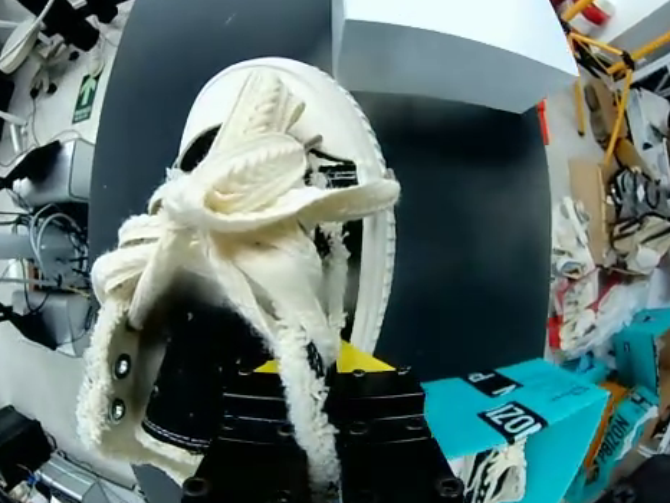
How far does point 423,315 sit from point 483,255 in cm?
11.5

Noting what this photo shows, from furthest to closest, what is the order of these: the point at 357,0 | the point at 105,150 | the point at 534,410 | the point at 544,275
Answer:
the point at 544,275, the point at 105,150, the point at 534,410, the point at 357,0

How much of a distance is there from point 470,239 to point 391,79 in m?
0.22

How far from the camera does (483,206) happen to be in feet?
1.21

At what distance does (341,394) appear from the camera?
8.0 centimetres

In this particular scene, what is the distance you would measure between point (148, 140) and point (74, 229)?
88.9 cm

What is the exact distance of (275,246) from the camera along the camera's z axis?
0.09m

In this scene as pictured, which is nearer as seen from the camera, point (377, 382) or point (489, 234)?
point (377, 382)

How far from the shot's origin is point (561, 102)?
3.851 feet

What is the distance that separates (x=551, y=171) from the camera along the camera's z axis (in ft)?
3.84

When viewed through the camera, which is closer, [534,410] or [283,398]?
[283,398]

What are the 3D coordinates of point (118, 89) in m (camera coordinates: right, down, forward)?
(-0.329, -0.241, 0.326)

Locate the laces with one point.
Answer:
(246, 200)

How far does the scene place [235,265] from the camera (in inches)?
3.36

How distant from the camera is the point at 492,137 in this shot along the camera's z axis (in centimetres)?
36.8

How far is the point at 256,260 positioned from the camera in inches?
3.39

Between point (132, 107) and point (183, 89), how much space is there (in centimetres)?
8.5

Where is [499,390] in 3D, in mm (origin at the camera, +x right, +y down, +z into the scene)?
(206, 176, 312)
